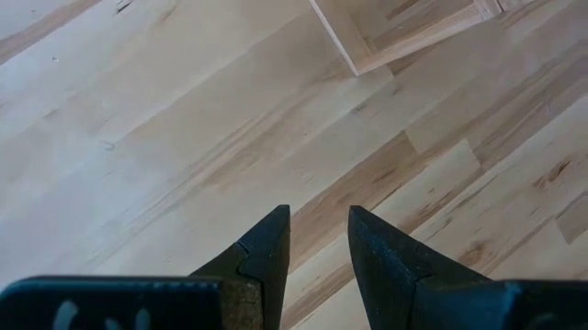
Q: What's the range from the camera to point (540,132)?
A: 11.9 inches
Q: What's the range from the camera to point (351,22)?
A: 10.0 inches
Q: What's the range from the camera to point (374,222)?
A: 3.5 inches
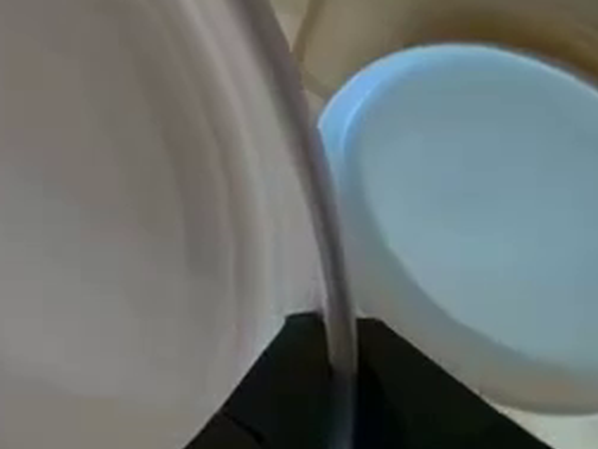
Q: What's the range from the camera to point (202,234)?
A: 4.7 inches
Q: What's the range from the camera to point (573,400)?
A: 14.2 inches
Q: What's the range from the camera to point (565,414)?
A: 14.1 inches
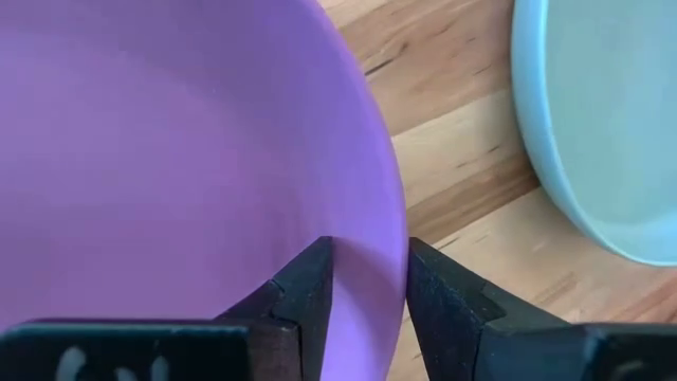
Q: What's the range from the camera to point (28,135)?
A: 3.4 inches
Q: What's the range from the camera to point (357,202)?
A: 3.8 inches
Q: What's the range from the camera to point (302,294)?
A: 2.6 inches
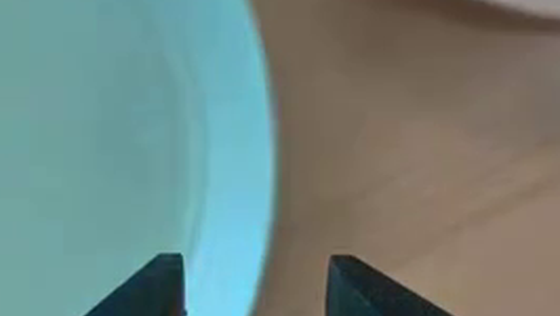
Q: What's the range from the camera to point (411,64)?
A: 6.9 inches
Q: What's the range from the camera to point (449,163)?
A: 7.0 inches
Q: What's the range from the camera to point (89,215)?
A: 6.9 inches
